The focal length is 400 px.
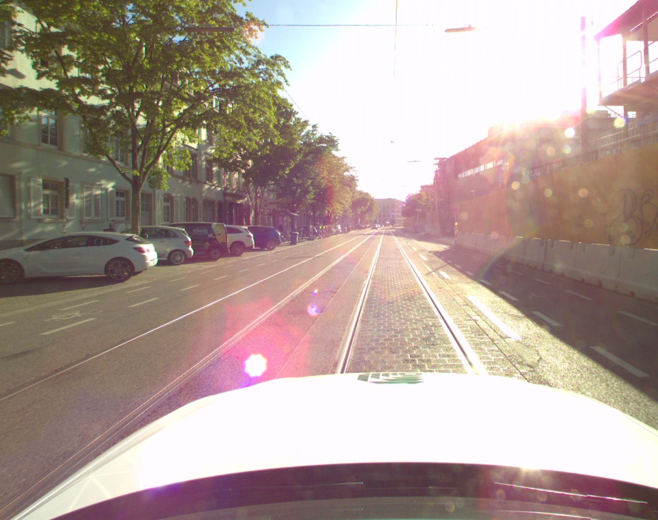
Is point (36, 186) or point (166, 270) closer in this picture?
point (166, 270)

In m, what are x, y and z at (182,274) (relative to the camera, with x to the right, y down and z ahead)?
(-4.98, 0.42, 14.86)

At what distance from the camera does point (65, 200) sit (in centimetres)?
1591

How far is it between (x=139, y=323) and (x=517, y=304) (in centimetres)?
647

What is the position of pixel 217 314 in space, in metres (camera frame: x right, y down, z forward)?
(-1.82, 0.89, 7.21)

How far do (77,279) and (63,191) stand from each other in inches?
307

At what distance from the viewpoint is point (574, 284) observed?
9.04m

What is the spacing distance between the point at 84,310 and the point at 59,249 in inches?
211

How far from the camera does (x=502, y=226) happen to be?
16704mm

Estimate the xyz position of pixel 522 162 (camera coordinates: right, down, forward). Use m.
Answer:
(35.52, -17.48, 66.89)

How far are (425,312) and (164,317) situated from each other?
4.41m

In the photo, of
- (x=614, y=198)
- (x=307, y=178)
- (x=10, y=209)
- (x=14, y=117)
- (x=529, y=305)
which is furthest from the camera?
(x=307, y=178)

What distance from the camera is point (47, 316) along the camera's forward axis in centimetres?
825

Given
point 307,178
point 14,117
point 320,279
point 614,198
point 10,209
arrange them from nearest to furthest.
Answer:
point 614,198 < point 320,279 < point 14,117 < point 10,209 < point 307,178

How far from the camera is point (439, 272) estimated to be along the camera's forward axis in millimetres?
12224

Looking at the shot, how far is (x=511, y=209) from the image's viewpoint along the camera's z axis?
15073mm

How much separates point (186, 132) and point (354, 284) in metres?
12.0

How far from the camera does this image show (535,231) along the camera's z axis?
41.8 ft

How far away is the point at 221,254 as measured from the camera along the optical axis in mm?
20346

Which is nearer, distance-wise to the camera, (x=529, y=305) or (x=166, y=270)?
(x=529, y=305)

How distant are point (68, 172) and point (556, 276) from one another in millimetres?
20219

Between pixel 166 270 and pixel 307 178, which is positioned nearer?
pixel 166 270

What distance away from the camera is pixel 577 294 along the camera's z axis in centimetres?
769
